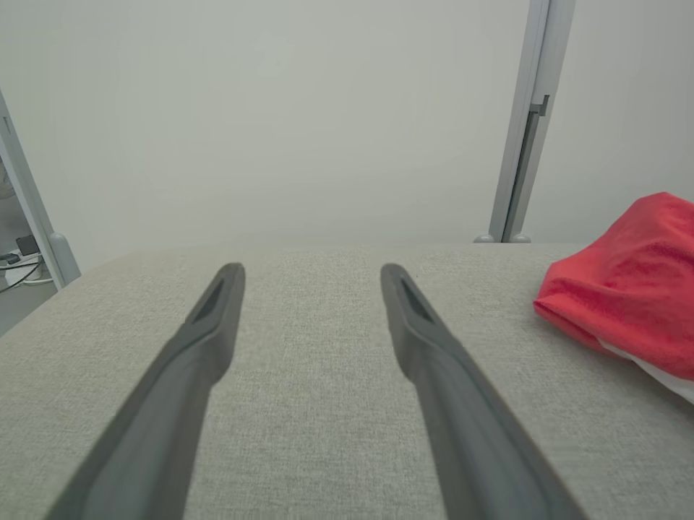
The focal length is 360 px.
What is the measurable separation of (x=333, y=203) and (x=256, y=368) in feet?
1.622

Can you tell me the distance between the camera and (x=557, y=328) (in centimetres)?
28.5

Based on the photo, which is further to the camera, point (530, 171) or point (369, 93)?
point (530, 171)

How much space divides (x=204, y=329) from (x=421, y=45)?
2.061 feet

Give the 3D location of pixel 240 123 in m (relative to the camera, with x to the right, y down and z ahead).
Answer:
(-0.197, -0.254, 0.637)

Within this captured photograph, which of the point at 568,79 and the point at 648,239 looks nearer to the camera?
the point at 648,239

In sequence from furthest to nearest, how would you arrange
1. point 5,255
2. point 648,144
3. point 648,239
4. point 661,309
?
1. point 5,255
2. point 648,144
3. point 648,239
4. point 661,309

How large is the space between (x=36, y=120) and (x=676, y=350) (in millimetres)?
980

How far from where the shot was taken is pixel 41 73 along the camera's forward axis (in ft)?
1.967

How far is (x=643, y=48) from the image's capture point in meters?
0.557

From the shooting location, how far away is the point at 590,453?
0.651ft

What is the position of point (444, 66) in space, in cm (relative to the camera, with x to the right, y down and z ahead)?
(16.3, -32.0, 58.1)

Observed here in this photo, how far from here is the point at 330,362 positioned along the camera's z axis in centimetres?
25.9

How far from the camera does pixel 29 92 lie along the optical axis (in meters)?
0.617

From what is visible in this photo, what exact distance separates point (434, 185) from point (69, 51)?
0.718 meters

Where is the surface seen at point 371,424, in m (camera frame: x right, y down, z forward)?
(0.015, 0.099, 0.216)

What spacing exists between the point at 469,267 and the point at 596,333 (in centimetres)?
15.2

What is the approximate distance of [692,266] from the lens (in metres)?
0.215

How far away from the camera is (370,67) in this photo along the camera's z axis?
0.585 m

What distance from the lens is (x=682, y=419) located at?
0.213 metres

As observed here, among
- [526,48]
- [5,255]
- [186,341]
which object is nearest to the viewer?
[186,341]

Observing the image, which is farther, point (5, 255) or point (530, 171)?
point (5, 255)

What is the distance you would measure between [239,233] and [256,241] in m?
0.041
